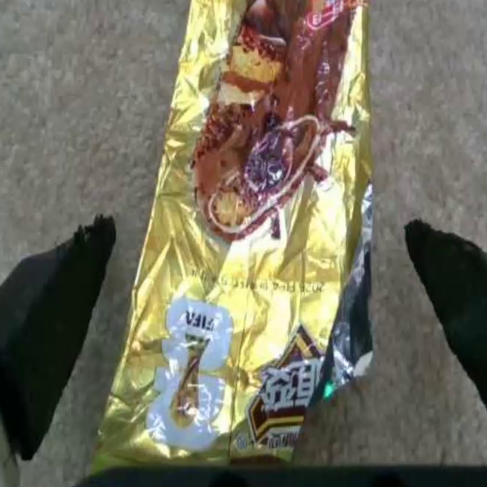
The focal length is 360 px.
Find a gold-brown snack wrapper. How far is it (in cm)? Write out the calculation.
Position in the image: (248, 322)
Edges: (154, 200), (368, 245)
Apparent span = √((368 − 154)² + (245 − 200)²) = 219 px
Actual span ≈ 7.0 cm
Depth = focal length × actual span / apparent span = 360 × 7.0 / 219 = 11.5 cm
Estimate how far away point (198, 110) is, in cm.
12.7
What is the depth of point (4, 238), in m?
0.125
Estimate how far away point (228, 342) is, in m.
0.105
